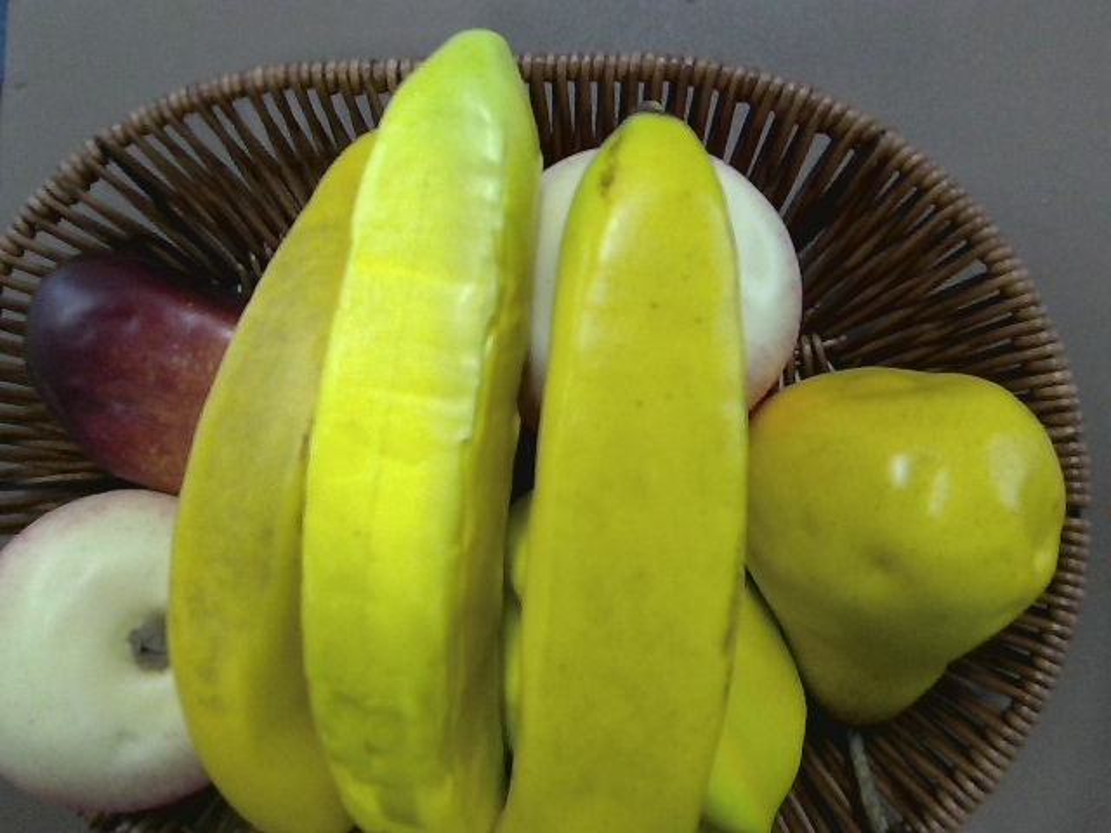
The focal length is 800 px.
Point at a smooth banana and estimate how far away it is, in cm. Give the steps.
Position in the image: (643, 488)
Edges: (536, 470), (745, 490)
Span in the image = √((745 − 536)² + (490 − 470)²) = 210 px
Physical span ≈ 3.6 cm
Distance from the camera = focal length × physical span ÷ span in the image = 800 × 3.6 ÷ 210 = 13.7 cm
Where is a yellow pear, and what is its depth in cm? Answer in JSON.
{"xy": [903, 523], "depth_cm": 16.0}
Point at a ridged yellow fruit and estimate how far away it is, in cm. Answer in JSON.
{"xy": [419, 436], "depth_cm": 14.4}
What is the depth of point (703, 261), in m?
0.14
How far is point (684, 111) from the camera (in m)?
0.21
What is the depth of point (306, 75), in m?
0.22
